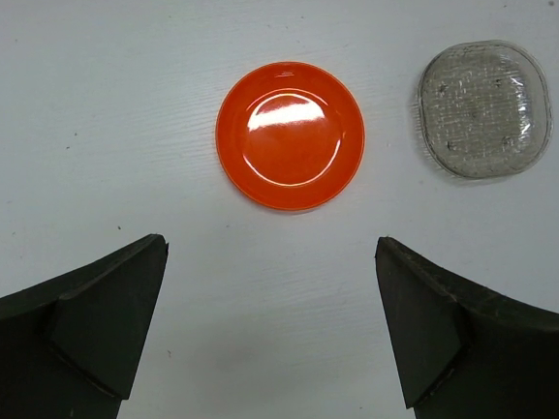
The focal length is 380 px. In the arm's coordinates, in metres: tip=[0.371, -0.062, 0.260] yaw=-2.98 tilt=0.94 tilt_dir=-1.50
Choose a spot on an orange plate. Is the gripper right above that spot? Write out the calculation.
Orange plate: at (291, 133)
Going straight down, the gripper lands at: (252, 229)
Error right in the picture ≈ 0.040 m
Error up in the picture ≈ 0.100 m
Picture right, in the arm's axes = (cos(yaw), sin(yaw)) = (cos(-2.98), sin(-2.98)) = (-0.987, -0.161)
Picture up, in the arm's axes = (-sin(yaw), cos(yaw)) = (0.161, -0.987)
Move = error right * picture right + error up * picture up = 0.040 * (-0.987, -0.161) + 0.100 * (0.161, -0.987) = (-0.023, -0.105) m
Target = tip + move = (0.371, -0.062) + (-0.023, -0.105) = (0.348, -0.167) m
Distance to move = sqrt((-0.023)^2 + (-0.105)^2) = 0.107 m
Lined up (within 0.02 m)? 0.107 >= 0.02, so no
